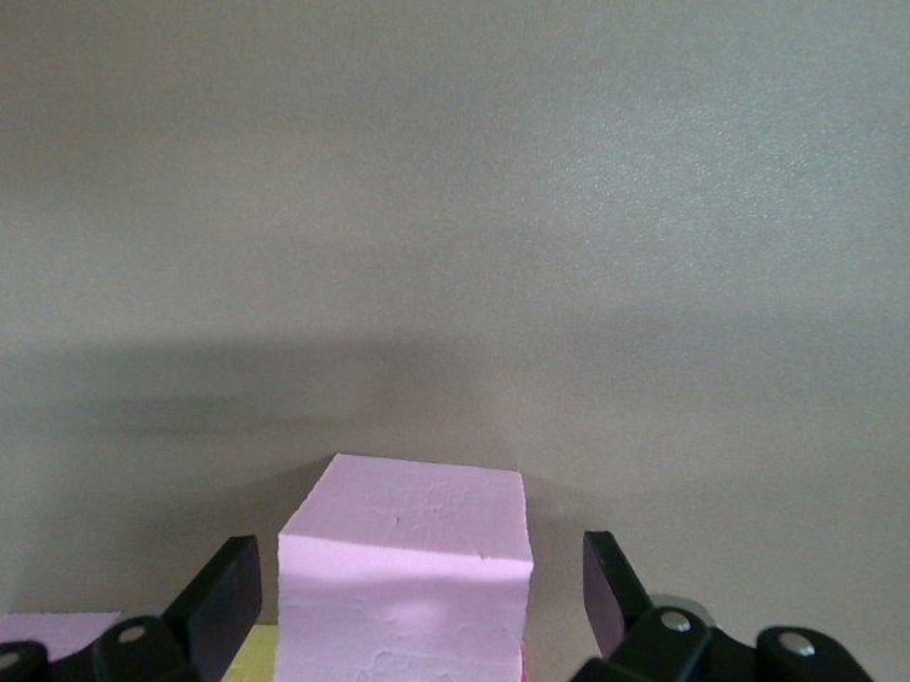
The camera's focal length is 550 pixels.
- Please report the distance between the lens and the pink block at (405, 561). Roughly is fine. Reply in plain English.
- Depth: 13 cm.
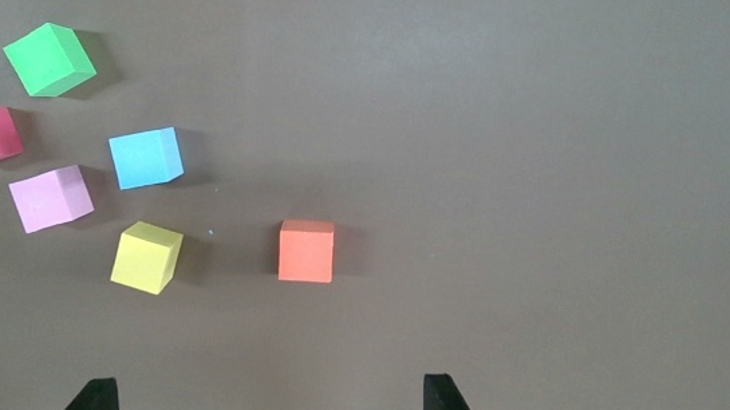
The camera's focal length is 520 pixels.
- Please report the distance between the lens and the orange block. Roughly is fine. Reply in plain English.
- Depth: 60 cm.
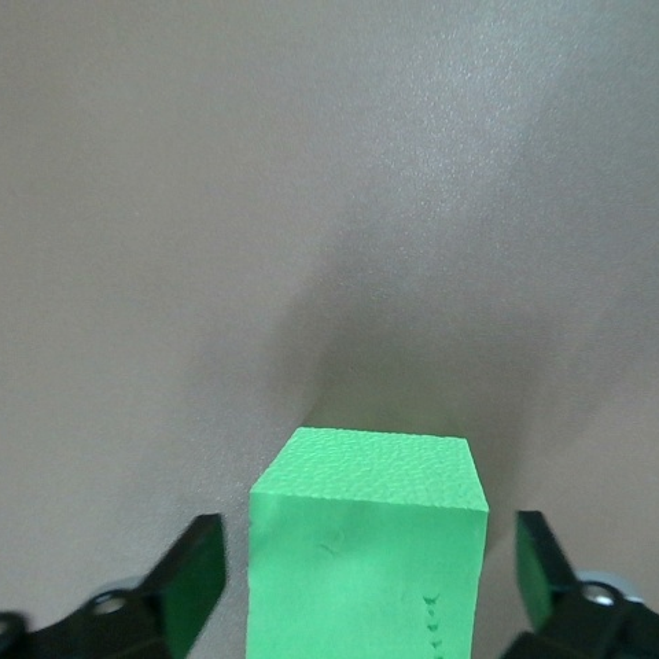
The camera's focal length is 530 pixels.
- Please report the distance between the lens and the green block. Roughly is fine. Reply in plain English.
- Depth: 13 cm.
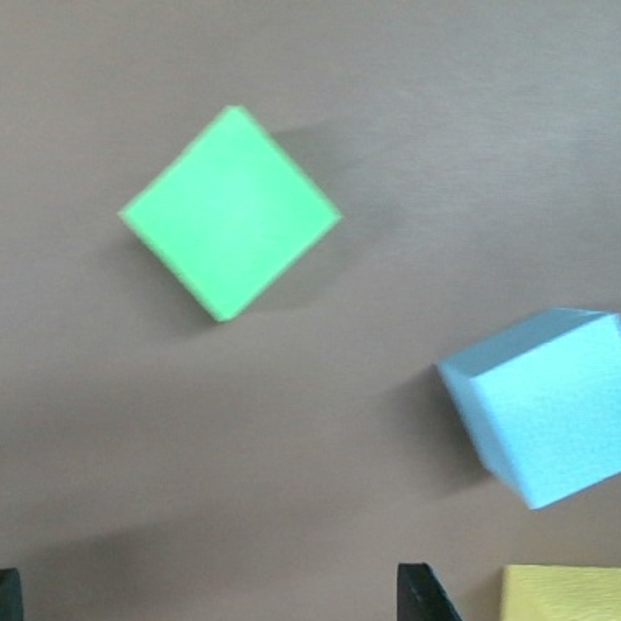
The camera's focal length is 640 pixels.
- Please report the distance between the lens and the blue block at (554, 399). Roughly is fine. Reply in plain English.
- Depth: 25 cm.
